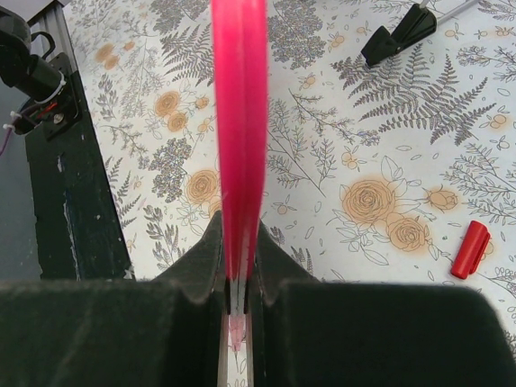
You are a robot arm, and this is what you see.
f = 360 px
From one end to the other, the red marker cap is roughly 4.3 centimeters.
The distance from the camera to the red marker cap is 24.9 centimeters.
